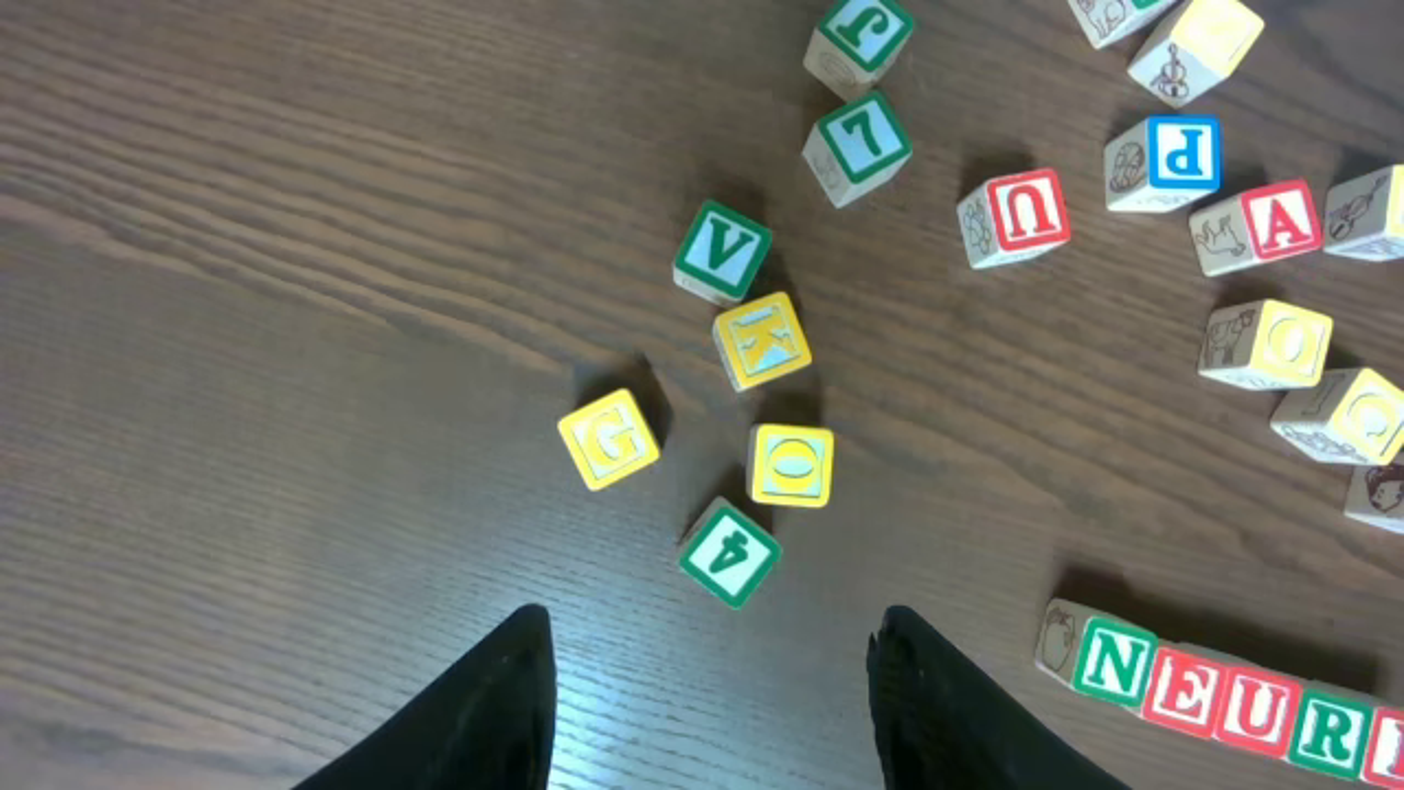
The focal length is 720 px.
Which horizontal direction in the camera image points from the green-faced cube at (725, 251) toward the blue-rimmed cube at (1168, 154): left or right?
right
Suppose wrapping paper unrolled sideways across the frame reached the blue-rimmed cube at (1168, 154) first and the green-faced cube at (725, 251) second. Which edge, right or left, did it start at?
right
